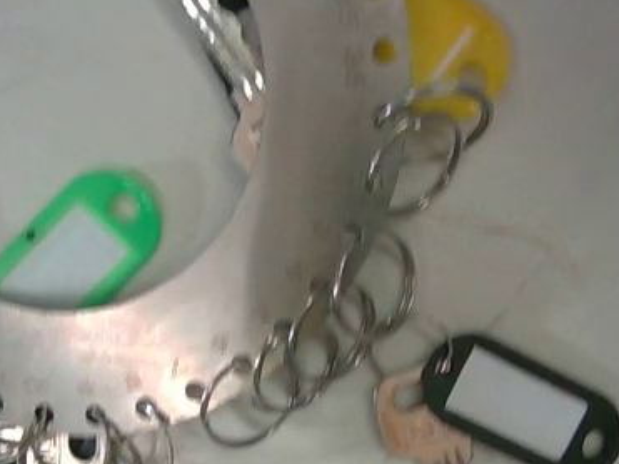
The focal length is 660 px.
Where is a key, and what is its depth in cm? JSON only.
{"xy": [411, 434], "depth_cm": 14.7}
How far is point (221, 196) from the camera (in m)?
0.137
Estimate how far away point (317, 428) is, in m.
0.147
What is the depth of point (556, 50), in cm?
13.1
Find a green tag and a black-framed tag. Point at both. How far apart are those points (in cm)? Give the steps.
Green tag: pixel (97, 234), depth ~ 13.8 cm
Black-framed tag: pixel (508, 401), depth ~ 14.5 cm
Offset in the image plane ~ 9.6 cm
Depth offset = 14.5 - 13.8 = 0.7 cm
Straight-line distance = sqrt(offset in the image plane**2 + depth offset**2) = sqrt(9.6**2 + 0.7**2) = 9.6 cm
